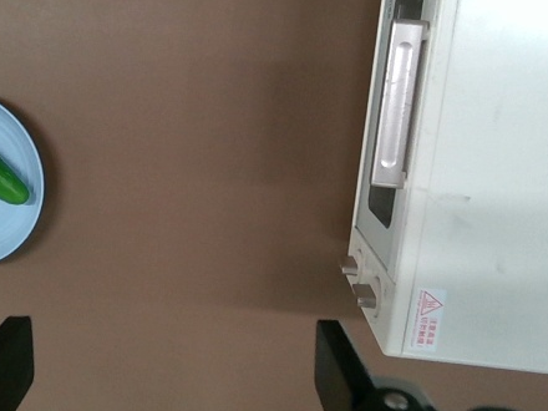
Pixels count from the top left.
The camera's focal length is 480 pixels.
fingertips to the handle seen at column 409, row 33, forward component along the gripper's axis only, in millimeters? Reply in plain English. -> Only counting the approach direction, the handle seen at column 409, row 33 is forward of the fingertip plane by 234 millimeters.
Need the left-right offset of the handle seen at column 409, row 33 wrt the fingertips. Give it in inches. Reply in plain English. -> Measured left/right from the fingertips, the handle seen at column 409, row 33 sits 6.3 inches right.
